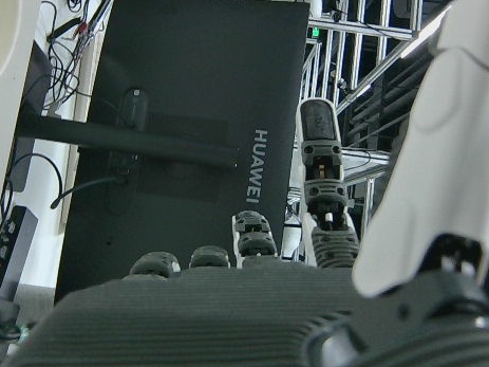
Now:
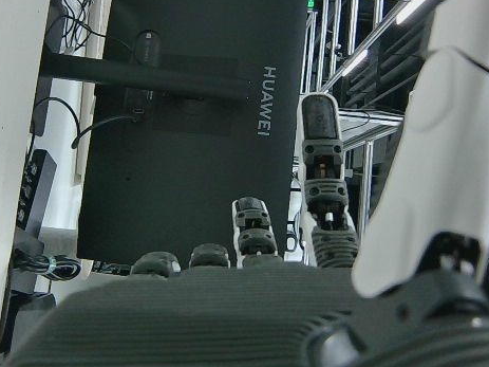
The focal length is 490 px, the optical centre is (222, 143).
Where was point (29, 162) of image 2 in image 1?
[6, 220]
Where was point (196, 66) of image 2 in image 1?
[185, 126]
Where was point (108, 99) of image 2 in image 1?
[91, 161]
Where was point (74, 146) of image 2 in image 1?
[54, 206]
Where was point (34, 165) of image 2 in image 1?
[12, 223]
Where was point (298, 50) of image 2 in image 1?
[292, 109]
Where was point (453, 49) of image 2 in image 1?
moved
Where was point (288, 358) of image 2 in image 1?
on the gripper
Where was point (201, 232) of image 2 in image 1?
hidden
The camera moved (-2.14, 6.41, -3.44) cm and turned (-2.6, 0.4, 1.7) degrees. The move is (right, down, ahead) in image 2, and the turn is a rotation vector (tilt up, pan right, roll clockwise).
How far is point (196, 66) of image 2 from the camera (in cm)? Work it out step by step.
Same point in image 1: (185, 126)
Lens distortion: small
Without the rotation = (185, 126) rotated by (2.6, -0.4, -1.7) degrees = (181, 105)
Parallax in y = 105 - 66 = 39 px
Pixels from centre = 105 - 143 = -38 px
Depth = (focal length * move down - pixels from centre * move ahead) / parallax = (490 * 6.41 - (-38) * (-3.44)) / 39 = (3140.9 - 130.72) / 39 = 3010.18 / 39 = 77.2 cm
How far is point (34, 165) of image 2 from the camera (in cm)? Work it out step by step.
Same point in image 1: (12, 223)
Lens distortion: small
Without the rotation = (12, 223) rotated by (2.6, -0.4, -1.7) degrees = (11, 207)
Parallax in y = 207 - 165 = 42 px
Pixels from centre = 207 - 143 = 64 px
Depth = (focal length * move down - pixels from centre * move ahead) / parallax = (490 * 6.41 - 64 * (-3.44)) / 42 = (3140.9 - (-220.16)) / 42 = 3361.06 / 42 = 80.0 cm
